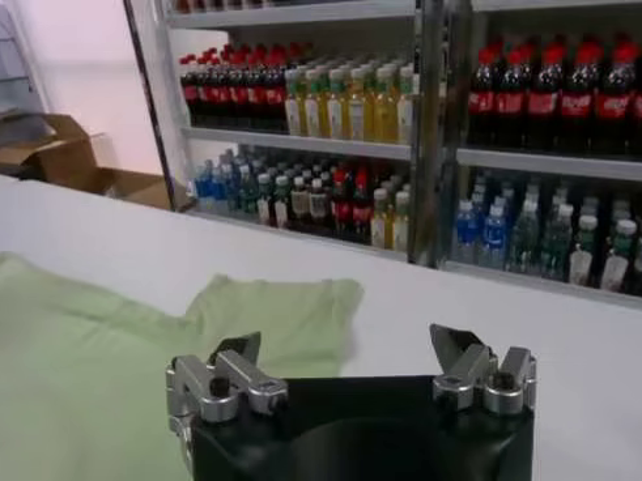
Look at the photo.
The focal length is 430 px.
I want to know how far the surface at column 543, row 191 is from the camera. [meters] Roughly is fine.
1.18

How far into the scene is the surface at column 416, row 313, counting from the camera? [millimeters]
434

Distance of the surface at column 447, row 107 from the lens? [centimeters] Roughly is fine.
105

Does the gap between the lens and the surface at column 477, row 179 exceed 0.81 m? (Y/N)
Y

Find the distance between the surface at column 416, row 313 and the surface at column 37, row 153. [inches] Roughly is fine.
111

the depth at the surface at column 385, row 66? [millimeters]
1190

